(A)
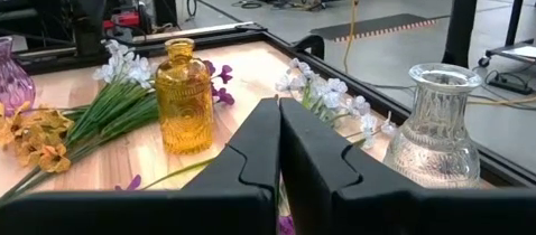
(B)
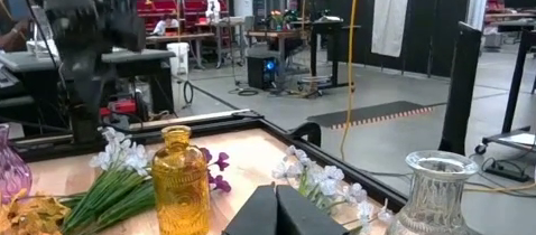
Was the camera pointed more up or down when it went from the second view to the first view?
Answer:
Down.
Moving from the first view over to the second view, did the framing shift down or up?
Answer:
Up.
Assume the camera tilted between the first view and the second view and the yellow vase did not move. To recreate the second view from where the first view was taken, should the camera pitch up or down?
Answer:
Up.
